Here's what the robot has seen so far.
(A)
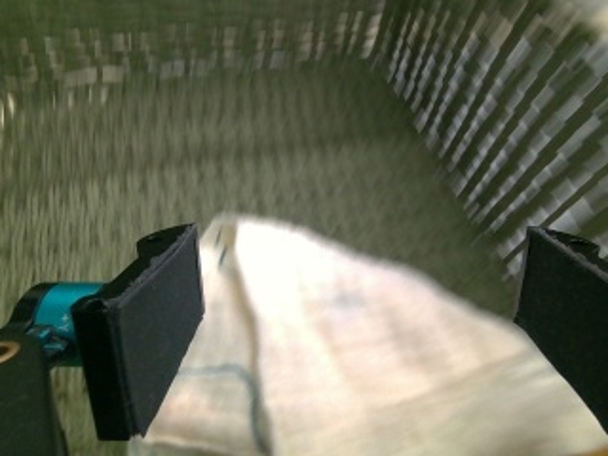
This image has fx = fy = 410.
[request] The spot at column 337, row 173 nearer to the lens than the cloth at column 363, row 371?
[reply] No.
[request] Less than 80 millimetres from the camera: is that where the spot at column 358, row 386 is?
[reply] No.
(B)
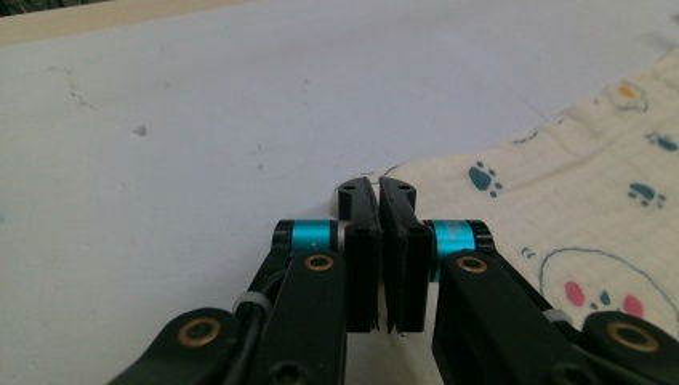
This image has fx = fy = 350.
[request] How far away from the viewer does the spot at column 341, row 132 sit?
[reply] It's roughly 173 millimetres from the lens.
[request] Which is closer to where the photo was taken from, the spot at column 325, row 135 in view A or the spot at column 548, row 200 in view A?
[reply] Closer: the spot at column 548, row 200 in view A
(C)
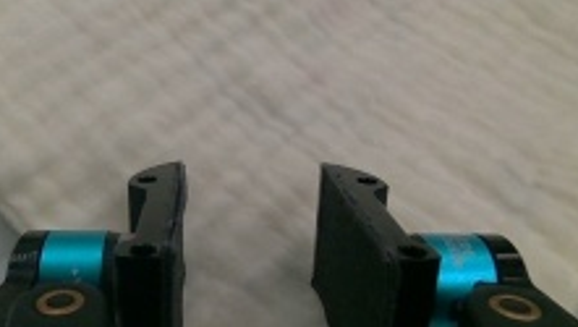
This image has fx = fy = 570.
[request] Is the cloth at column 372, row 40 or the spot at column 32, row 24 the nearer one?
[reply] The spot at column 32, row 24, it seems.
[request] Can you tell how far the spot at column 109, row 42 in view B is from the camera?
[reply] Depth: 199 millimetres.
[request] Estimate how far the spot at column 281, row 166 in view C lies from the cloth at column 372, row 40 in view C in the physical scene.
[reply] My estimate is 50 millimetres.
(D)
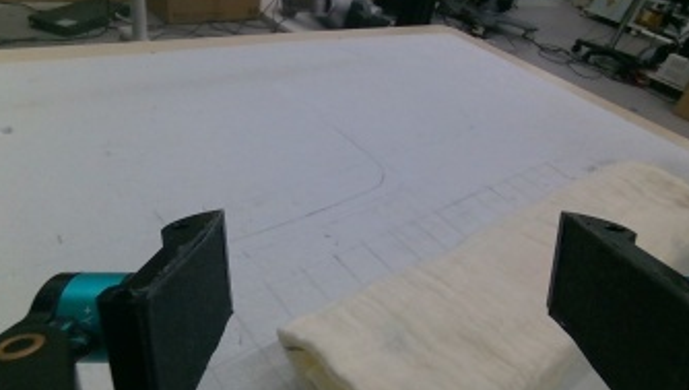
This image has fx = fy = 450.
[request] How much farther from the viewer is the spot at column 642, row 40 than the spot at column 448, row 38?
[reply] Estimated 2998 millimetres.
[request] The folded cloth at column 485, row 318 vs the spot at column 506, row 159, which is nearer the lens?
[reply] It's the folded cloth at column 485, row 318.
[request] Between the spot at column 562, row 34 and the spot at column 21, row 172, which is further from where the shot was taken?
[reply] The spot at column 562, row 34.
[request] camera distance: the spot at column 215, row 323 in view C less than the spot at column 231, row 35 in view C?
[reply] Yes.
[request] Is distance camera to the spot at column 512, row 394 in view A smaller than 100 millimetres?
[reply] No.
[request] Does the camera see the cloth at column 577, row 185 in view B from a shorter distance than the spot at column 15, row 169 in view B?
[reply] No.
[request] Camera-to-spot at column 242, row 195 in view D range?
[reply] I'd estimate 250 millimetres.
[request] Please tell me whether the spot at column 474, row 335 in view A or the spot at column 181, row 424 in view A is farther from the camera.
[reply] It's the spot at column 474, row 335 in view A.
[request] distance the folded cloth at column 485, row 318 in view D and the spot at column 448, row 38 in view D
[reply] My estimate is 499 millimetres.
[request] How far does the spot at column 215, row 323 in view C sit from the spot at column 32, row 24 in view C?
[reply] roughly 68 millimetres
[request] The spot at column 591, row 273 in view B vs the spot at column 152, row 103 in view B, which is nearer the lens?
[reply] The spot at column 591, row 273 in view B, I think.
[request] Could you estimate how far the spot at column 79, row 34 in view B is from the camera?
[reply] It's roughly 200 millimetres from the lens.
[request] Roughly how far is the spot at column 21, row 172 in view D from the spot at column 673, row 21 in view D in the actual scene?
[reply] 4509 millimetres or so.
